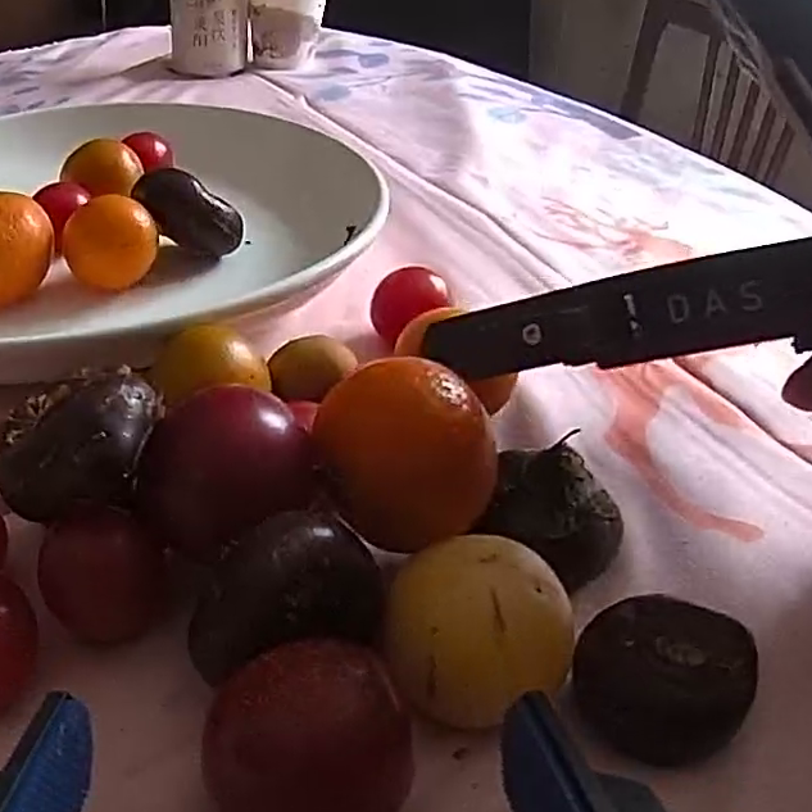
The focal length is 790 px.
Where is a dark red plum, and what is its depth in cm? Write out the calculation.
Position in the image: (307, 742)
Edges: (202, 749), (412, 749)
Apparent size = 412 - 202 = 210 px
Physical size ≈ 3.7 cm
Depth = focal length * physical size / apparent size = 790 * 3.7 / 210 = 13.9 cm
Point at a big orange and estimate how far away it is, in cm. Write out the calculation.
Position in the image: (406, 453)
Edges: (326, 483), (490, 420)
Apparent size = sqrt((490 - 326)^2 + (483 - 420)^2) = 176 px
Physical size ≈ 3.9 cm
Depth = focal length * physical size / apparent size = 790 * 3.9 / 176 = 17.5 cm
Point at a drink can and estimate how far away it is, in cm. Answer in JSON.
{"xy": [207, 23], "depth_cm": 55.4}
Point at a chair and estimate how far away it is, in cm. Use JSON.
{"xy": [717, 78], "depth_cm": 81.5}
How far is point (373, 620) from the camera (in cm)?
16.2
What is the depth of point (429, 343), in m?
0.22
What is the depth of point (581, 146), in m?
0.46
